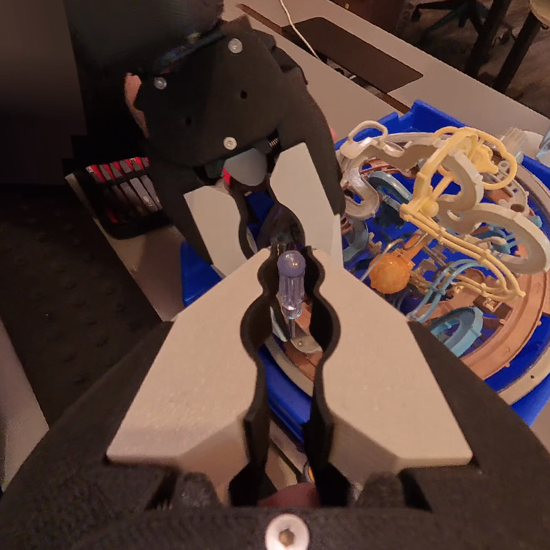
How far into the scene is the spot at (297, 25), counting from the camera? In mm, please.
Approx. 674 millimetres.
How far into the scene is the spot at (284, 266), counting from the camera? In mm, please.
Approx. 132 millimetres.
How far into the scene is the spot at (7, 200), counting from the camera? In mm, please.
Approx. 372 millimetres.
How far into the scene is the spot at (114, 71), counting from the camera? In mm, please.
Approx. 114 millimetres.
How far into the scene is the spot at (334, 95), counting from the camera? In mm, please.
Approx. 546 millimetres.
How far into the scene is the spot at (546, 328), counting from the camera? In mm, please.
Approx. 211 millimetres.
